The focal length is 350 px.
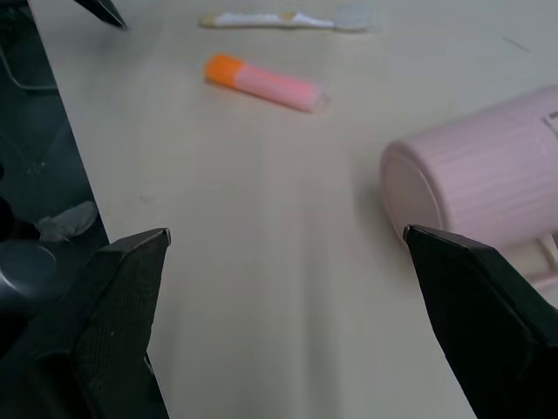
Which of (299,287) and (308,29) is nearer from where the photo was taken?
(299,287)

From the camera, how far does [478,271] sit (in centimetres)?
6.9

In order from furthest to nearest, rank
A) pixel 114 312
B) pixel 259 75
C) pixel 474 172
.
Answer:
pixel 259 75 → pixel 474 172 → pixel 114 312

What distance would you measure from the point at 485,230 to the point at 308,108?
0.18m

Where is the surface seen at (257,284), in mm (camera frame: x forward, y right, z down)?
(217, -10, 48)

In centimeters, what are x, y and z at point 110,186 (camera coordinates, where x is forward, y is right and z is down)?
(26.8, -12.7, -1.7)

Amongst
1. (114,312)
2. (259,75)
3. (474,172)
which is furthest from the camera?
(259,75)

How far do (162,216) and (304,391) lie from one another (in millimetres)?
151

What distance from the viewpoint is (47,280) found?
1.163ft

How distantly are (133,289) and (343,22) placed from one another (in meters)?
0.38

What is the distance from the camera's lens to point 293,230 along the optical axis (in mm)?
236

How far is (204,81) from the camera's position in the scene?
331 mm

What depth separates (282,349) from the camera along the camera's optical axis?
194 millimetres

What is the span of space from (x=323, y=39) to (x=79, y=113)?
254 mm

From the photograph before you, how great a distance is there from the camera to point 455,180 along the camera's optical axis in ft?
0.55

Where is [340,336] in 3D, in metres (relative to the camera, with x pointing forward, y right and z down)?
(0.194, 0.038, 0.072)

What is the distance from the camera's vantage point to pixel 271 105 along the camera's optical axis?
307 millimetres

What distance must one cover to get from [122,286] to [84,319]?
1.3cm

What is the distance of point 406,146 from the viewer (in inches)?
7.31

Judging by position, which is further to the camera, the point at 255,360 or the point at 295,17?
the point at 295,17

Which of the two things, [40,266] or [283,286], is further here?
[40,266]

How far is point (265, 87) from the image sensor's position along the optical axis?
30.2cm

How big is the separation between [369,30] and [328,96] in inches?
4.53
